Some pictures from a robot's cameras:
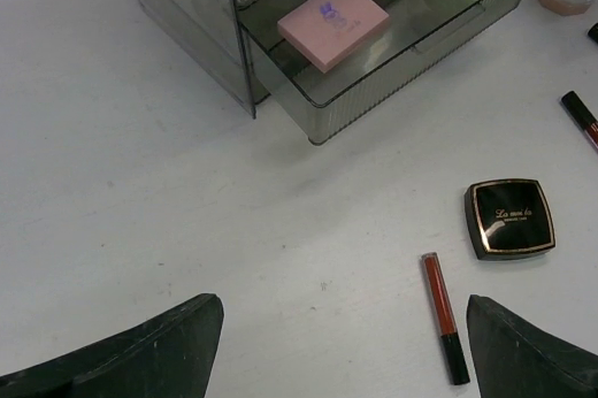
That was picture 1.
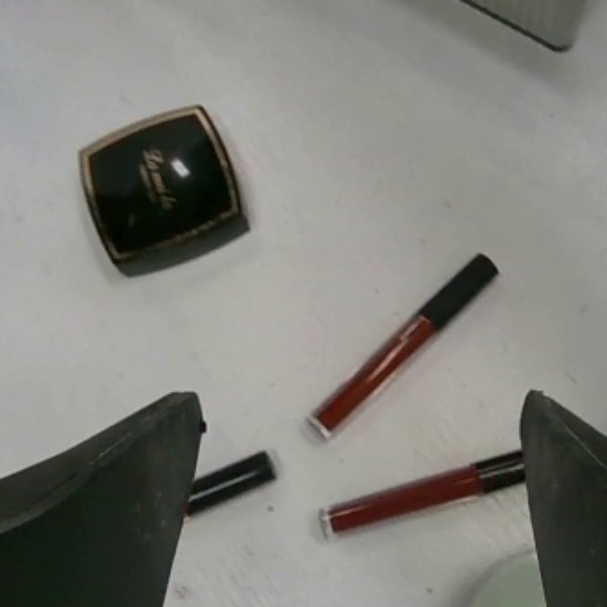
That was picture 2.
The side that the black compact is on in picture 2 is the left.
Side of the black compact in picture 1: right.
